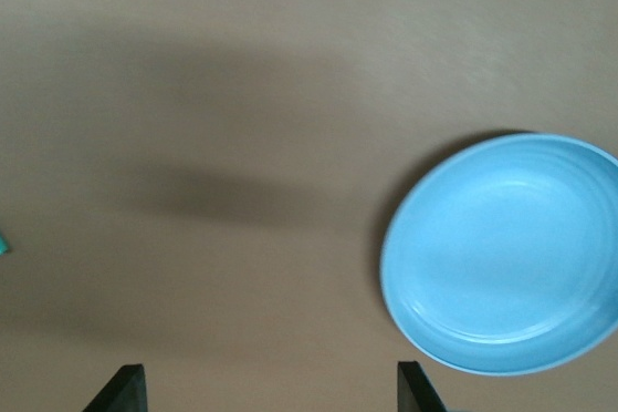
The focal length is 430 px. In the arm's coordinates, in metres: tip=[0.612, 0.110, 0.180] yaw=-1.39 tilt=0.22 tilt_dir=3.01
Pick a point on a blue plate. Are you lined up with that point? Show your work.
Blue plate: at (515, 249)
Where the gripper would land: (300, 213)
Gap right in the picture ≈ 0.170 m
Gap up in the picture ≈ -0.028 m
Picture right, in the arm's axes = (cos(yaw), sin(yaw)) = (cos(-1.39), sin(-1.39)) = (0.180, -0.984)
Picture up, in the arm's axes = (-sin(yaw), cos(yaw)) = (0.984, 0.180)
Move = gap right × picture right + gap up × picture up = 0.170 × (0.180, -0.984) + (-0.028) × (0.984, 0.180) = (0.003, -0.172) m
Target = tip + move = (0.612, 0.110) + (0.003, -0.172) = (0.615, -0.062) m
Distance to move = √(0.003² + (-0.172)²) = 0.172 m
Lined up (within 0.02 m)? 0.172 ≥ 0.02, so no
